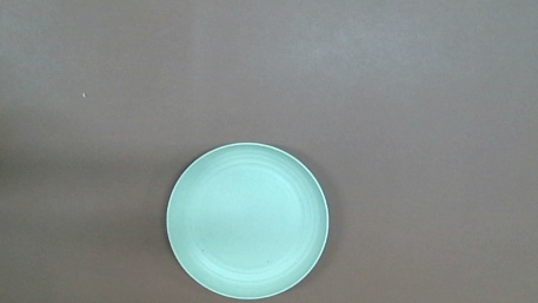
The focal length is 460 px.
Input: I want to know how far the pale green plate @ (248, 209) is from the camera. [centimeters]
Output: roughly 64.4 cm
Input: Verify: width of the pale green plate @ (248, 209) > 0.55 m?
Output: no
